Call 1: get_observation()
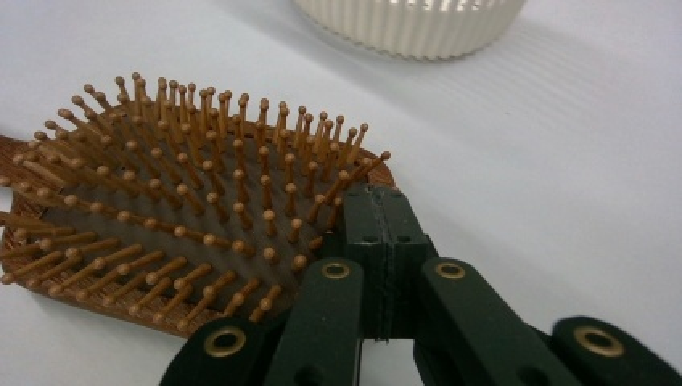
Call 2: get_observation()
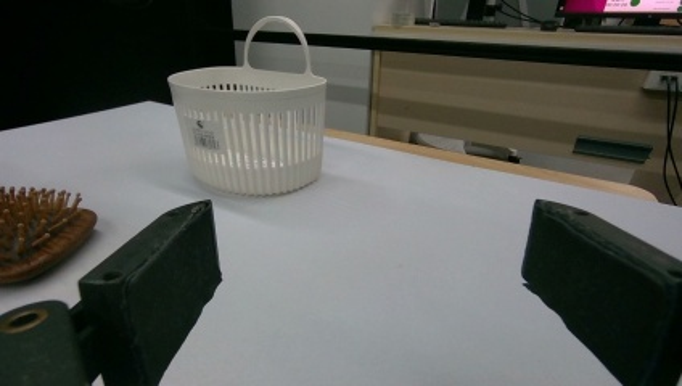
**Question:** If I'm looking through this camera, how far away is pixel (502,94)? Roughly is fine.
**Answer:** It's 1.30 meters away.

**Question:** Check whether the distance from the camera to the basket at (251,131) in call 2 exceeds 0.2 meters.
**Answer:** Yes

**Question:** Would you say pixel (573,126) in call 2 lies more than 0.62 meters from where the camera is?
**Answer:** Yes

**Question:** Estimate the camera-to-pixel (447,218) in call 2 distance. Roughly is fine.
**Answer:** It's about 0.31 meters away.

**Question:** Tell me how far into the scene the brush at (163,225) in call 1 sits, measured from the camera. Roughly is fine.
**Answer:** 0.09 meters.

